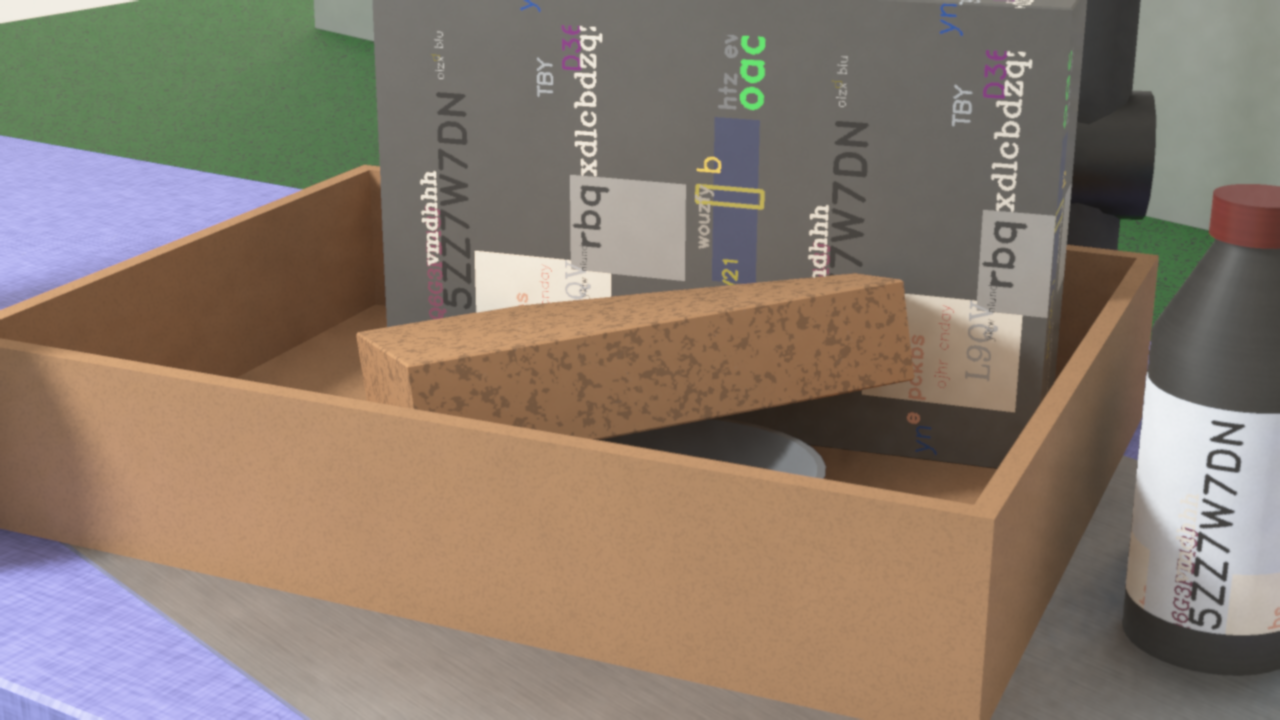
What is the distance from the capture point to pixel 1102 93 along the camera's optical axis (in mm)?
828

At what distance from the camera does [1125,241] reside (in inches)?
136.21

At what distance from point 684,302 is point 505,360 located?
0.311 feet

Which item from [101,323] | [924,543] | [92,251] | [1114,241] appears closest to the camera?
[924,543]

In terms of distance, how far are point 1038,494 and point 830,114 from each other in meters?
0.200

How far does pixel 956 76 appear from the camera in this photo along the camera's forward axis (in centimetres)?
70.4

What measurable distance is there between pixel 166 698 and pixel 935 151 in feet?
1.158

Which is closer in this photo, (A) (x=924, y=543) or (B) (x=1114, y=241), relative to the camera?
(A) (x=924, y=543)

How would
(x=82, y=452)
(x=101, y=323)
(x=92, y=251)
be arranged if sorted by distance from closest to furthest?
(x=82, y=452) < (x=101, y=323) < (x=92, y=251)

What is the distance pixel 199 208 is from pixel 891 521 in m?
0.722

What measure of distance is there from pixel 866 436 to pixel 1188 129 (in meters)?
2.959

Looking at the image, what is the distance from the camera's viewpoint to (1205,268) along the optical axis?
1.895 feet

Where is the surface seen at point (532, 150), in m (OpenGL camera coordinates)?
(-0.045, 0.088, -0.771)

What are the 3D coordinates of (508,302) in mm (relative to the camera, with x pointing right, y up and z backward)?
(-57, 25, -798)

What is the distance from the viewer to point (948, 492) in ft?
2.389

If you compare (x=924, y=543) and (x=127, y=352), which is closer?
(x=924, y=543)

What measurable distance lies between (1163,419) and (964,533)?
0.093 m

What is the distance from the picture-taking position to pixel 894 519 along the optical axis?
1.785 ft

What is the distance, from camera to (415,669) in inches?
23.57

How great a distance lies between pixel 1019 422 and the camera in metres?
0.740

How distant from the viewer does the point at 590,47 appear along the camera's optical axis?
0.748 metres

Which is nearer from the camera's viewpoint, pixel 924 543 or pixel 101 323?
pixel 924 543

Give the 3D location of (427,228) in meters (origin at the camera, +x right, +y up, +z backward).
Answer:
(-0.093, 0.057, -0.799)
